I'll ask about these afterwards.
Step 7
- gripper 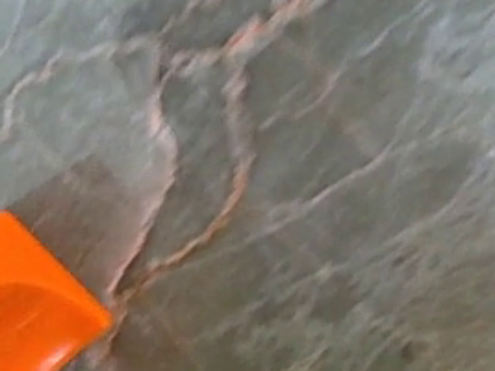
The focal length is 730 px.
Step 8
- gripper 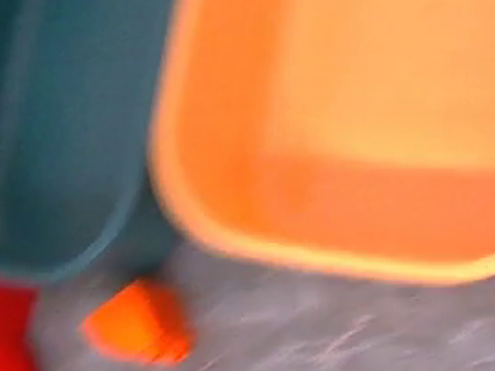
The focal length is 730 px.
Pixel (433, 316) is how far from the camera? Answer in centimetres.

28.5 cm

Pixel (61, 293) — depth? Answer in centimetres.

37.8 cm

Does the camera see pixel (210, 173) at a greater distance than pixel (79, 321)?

no

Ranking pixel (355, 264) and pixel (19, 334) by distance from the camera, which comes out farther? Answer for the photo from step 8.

pixel (19, 334)

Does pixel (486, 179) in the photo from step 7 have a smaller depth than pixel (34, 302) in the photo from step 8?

yes

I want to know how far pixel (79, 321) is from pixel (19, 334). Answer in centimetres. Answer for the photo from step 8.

3.4 cm

